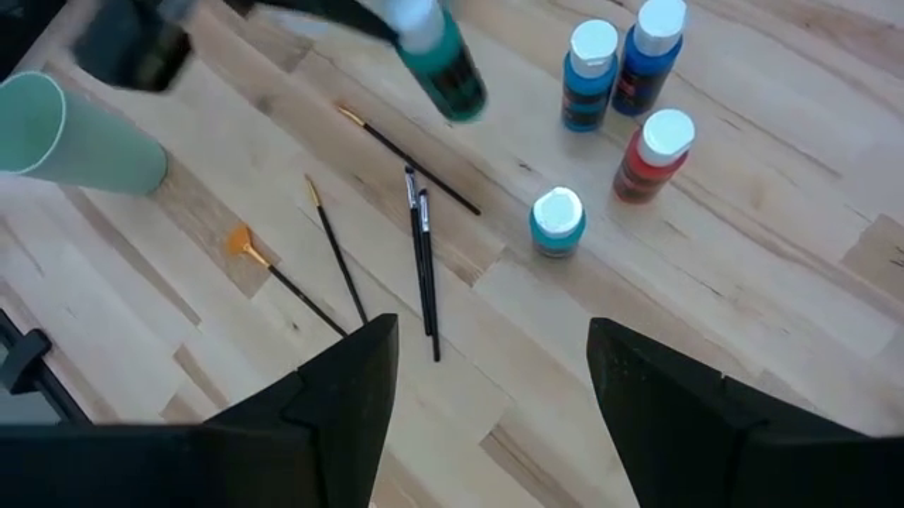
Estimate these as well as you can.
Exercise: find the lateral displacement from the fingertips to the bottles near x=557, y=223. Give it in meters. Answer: right 0.047
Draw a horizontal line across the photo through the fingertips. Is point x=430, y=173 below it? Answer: no
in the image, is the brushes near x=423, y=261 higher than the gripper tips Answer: yes
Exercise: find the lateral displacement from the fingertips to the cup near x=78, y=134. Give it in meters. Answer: left 0.301
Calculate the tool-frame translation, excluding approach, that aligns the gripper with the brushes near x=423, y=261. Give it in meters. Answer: left 0.036, down 0.078
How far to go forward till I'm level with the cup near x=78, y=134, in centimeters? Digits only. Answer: 26.4
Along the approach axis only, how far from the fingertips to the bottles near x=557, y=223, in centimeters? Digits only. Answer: 15.2
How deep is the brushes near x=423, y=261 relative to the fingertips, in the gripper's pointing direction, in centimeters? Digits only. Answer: 24.8
